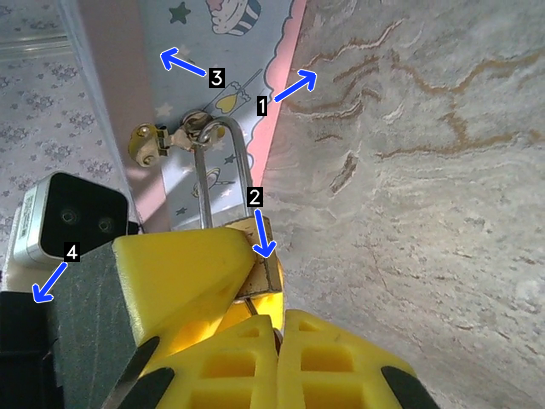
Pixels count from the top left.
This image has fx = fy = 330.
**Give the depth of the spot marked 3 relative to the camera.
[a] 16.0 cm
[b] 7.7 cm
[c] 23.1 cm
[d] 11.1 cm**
d

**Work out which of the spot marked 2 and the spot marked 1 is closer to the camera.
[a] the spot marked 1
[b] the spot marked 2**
b

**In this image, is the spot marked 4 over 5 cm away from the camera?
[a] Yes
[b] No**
a

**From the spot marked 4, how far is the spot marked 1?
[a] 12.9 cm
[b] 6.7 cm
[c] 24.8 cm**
a

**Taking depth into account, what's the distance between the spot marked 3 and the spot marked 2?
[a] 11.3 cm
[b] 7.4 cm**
b

